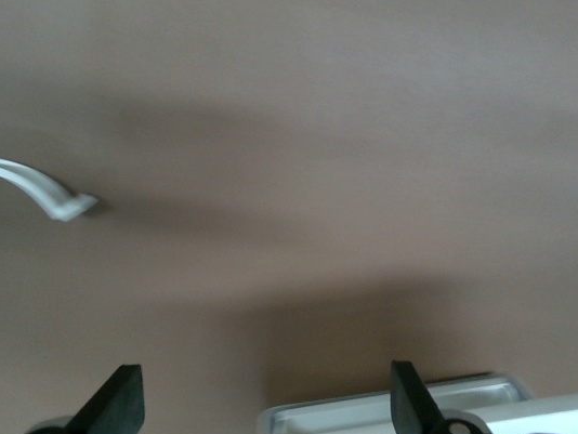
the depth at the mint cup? I can't spot any mint cup.
The curved white strip — depth? 35.4 cm
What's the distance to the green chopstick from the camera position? I don't see a green chopstick.
